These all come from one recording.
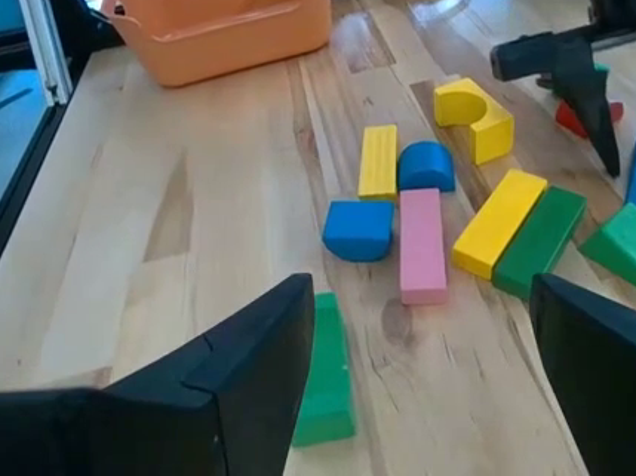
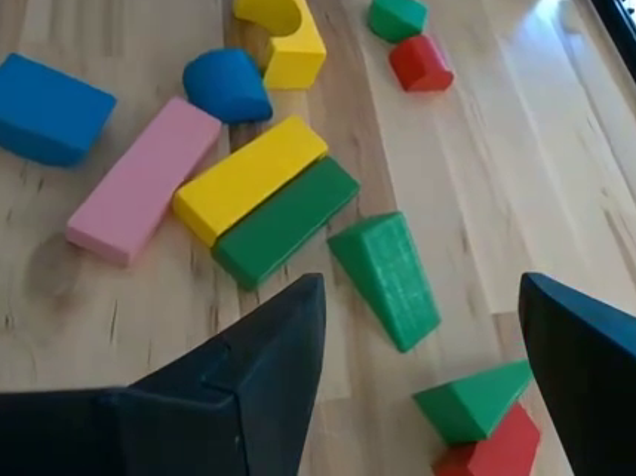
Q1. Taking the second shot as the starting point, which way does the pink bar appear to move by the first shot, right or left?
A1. Right

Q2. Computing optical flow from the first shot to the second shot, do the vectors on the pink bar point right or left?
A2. Left

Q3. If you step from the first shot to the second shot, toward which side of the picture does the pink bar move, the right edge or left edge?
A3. Left edge

